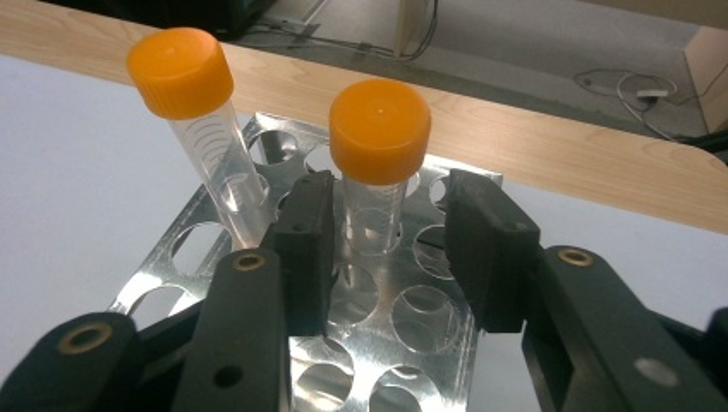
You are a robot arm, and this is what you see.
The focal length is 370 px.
Question: How far is the surface at (x=485, y=30) from me, looking through this camera? Use a full sentence.
Answer: The image puts the surface at (x=485, y=30) at a depth of 1.67 m.

Question: Need depth of the surface at (x=473, y=52) from the camera. Use a full sentence.
Answer: Relative to the camera, the surface at (x=473, y=52) sits at a depth of 1.56 m.

Question: Can you tell if the surface at (x=618, y=35) is closer to the camera than the surface at (x=35, y=165)? Reply YES or NO.
Answer: NO.

Question: If you measured from the camera, would the surface at (x=682, y=98) or the surface at (x=581, y=284) be closer? Use a full sentence.
Answer: Out of the surface at (x=682, y=98) and the surface at (x=581, y=284), closest to the camera is the surface at (x=581, y=284).

Question: depth from camera for the surface at (x=400, y=294)
Use a full sentence.
Answer: Along the camera's viewing axis, the surface at (x=400, y=294) is 0.11 m out.

